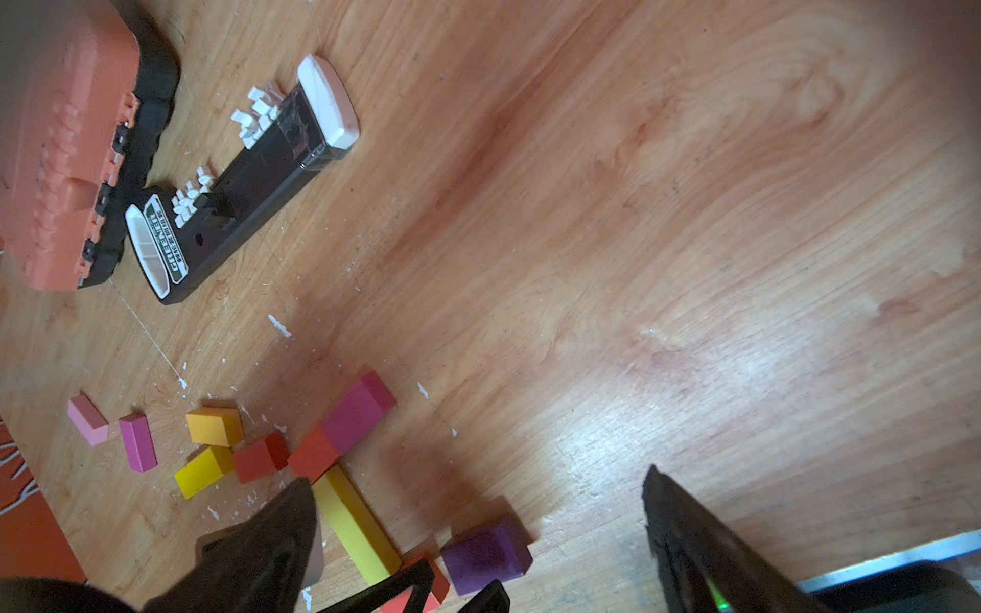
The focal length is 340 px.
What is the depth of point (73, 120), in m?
0.257
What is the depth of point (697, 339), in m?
0.164
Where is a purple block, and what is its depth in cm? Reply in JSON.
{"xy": [492, 554], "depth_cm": 21.8}
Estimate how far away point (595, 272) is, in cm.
17.8
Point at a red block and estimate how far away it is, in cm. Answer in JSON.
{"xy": [260, 458], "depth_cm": 30.2}
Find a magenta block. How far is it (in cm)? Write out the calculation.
Position in the image: (134, 428)
Edge pixels: (131, 414), (144, 471)
Size in pixels = √((144 - 131)² + (471 - 414)²) = 58 px
Actual size ≈ 6.5 cm
Distance from the camera = focal length · actual size / size in pixels = 340 · 6.5 / 58 = 38.1 cm
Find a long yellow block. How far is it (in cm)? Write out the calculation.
Position in the image: (345, 514)
Edge pixels: (338, 537), (371, 514)
Size in pixels = √((371 - 338)² + (537 - 514)²) = 40 px
Actual size ≈ 3.2 cm
Distance from the camera = focal length · actual size / size in pixels = 340 · 3.2 / 40 = 27.2 cm
